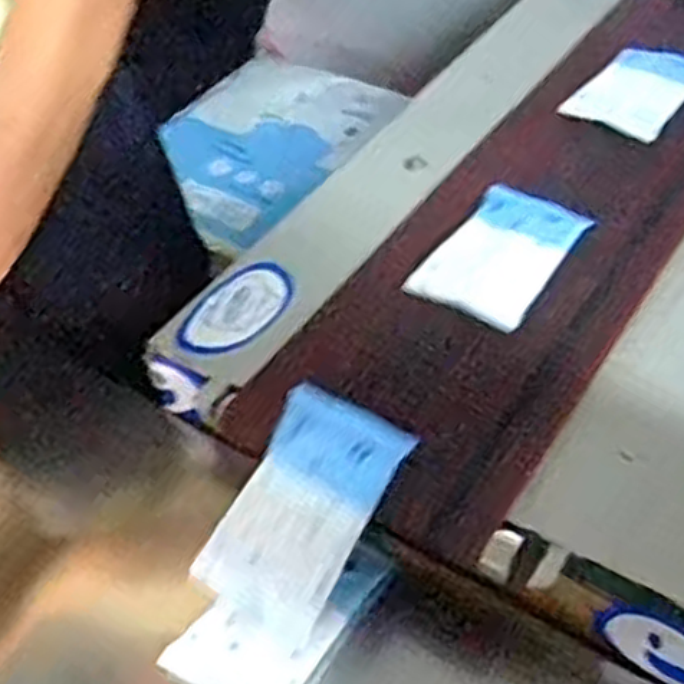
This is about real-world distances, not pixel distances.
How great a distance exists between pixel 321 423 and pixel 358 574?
0.334 feet

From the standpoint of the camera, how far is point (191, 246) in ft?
3.004

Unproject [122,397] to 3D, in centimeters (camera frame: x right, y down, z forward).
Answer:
(-20.3, 5.0, 90.3)

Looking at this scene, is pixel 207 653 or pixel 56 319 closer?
pixel 207 653

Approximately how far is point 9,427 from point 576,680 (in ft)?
1.715

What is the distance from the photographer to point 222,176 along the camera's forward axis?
120.6 cm

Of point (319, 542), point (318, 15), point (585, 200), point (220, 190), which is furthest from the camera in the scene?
point (318, 15)

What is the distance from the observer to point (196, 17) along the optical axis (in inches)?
61.96

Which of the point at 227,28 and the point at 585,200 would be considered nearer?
the point at 585,200

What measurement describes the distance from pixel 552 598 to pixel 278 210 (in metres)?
0.697

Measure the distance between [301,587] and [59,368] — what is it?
0.405 meters

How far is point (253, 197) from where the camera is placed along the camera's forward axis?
1182 mm

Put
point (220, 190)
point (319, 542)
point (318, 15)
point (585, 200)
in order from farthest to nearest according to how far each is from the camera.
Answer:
point (318, 15) > point (220, 190) > point (585, 200) > point (319, 542)

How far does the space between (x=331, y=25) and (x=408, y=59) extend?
0.144 metres

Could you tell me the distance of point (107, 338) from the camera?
0.891 metres

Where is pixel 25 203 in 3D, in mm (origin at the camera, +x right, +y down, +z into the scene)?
(-205, -91, 623)

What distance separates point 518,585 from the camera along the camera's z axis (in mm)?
594

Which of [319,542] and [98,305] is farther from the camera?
[98,305]

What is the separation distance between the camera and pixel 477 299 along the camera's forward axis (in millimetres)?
671

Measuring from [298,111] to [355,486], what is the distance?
2.736ft

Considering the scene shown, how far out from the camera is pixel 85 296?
34.61 inches

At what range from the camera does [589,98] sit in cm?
86.7

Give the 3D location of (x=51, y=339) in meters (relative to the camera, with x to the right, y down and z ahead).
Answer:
(-0.262, -0.003, 0.874)
